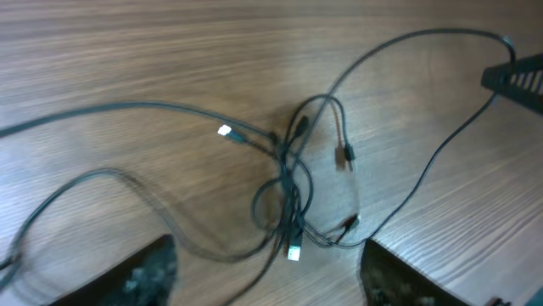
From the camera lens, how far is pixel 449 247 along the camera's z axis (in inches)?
16.52

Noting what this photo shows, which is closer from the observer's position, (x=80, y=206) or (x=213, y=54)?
(x=80, y=206)

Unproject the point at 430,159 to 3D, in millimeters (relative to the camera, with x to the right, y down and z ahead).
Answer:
(233, 8, 401)

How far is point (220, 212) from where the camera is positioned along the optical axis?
0.863 feet

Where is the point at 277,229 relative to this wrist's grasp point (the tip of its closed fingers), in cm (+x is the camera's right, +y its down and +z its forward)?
(0.6, 4.5, 19.4)

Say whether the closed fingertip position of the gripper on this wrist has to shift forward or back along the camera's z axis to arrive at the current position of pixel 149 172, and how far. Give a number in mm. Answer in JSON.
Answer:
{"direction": "forward", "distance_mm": 141}

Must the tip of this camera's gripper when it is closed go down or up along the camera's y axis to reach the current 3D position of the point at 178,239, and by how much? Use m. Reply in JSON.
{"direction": "down", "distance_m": 0.043}

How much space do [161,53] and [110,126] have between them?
7.7 centimetres

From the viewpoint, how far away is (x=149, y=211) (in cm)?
23.6

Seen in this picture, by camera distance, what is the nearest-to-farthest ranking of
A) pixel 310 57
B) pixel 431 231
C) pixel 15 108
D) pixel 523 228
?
1. pixel 15 108
2. pixel 310 57
3. pixel 431 231
4. pixel 523 228

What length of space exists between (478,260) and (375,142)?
1.004 ft

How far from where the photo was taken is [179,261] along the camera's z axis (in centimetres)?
24.6

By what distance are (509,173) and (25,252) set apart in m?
0.687

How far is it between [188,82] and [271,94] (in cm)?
8.4

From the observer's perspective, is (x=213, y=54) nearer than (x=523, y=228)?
Yes

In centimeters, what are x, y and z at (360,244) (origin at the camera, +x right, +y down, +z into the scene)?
(10.9, 11.2, 34.0)

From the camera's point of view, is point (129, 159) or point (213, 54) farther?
point (213, 54)

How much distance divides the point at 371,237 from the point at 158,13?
1.115ft

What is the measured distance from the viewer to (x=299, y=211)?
0.301 m

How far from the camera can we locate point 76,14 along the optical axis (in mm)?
214

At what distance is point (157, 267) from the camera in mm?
79

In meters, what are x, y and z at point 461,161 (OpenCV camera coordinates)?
(0.302, 0.013, 0.435)

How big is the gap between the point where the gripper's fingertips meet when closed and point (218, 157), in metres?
0.177

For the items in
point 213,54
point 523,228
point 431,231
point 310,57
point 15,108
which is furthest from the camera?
point 523,228

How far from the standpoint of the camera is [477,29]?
0.461 meters

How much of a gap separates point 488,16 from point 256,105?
47.9cm

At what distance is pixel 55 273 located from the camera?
0.207 meters
